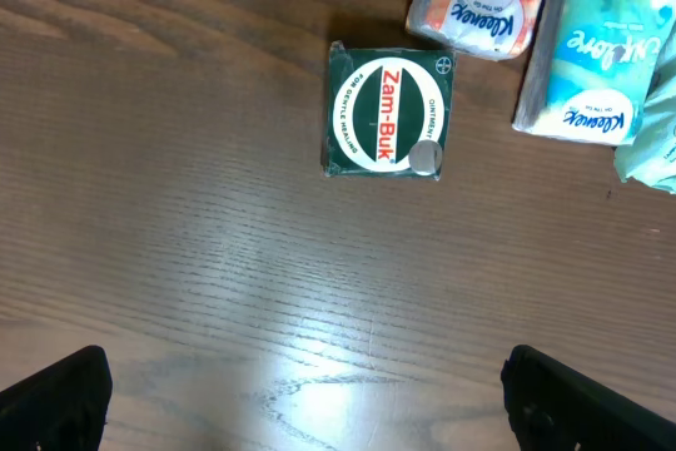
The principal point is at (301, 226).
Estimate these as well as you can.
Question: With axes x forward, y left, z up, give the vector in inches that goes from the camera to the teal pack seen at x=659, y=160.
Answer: (7.8, -7.0, 1.3)

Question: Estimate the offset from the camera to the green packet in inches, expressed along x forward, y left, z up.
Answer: (7.9, -1.7, 2.4)

